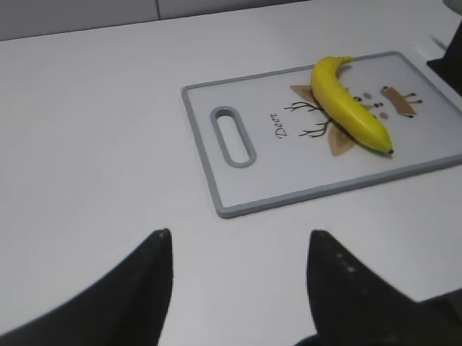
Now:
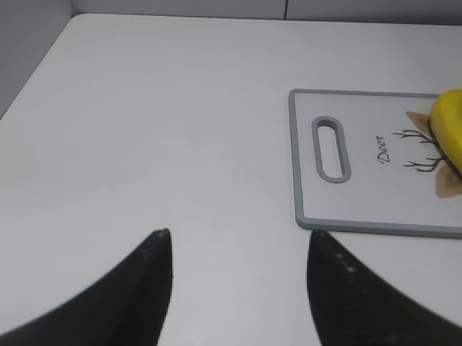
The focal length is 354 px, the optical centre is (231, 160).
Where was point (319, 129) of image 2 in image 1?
[218, 120]
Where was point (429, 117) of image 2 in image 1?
[310, 87]
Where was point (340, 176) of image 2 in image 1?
[247, 159]
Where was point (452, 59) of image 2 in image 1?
[318, 30]
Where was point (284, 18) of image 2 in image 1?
[159, 18]
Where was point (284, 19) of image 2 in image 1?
[159, 19]
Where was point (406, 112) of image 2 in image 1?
[291, 87]
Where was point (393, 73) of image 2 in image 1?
[271, 53]
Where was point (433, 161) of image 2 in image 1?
[322, 125]
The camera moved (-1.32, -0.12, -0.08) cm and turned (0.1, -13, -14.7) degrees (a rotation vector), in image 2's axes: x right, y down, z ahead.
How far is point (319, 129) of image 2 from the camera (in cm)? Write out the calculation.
Same point in image 1: (218, 120)
Lens distortion: small
Corrected for the turn = (218, 120) rotated by (-0.1, 13, 14.7) degrees = (309, 128)
Parallax in x = 309 − 319 = -10 px
Pixels from centre = 309 − 231 = 78 px
Depth = (focal length × move right − pixels from centre × move ahead) ÷ parallax = (354 × (-1.32) − 78 × (-0.08)) ÷ (-10) = (-467.28 − (-6.24)) ÷ (-10) = -461.04 ÷ (-10) = 46.1 cm
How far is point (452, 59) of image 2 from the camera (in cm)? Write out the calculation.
Same point in image 1: (318, 30)
Lens distortion: small
Corrected for the turn = (318, 30) rotated by (-0.1, 13, 14.7) degrees = (444, 58)
Parallax in x = 444 − 452 = -8 px, too small to triangulate
Depth ≈ 57.4 cm
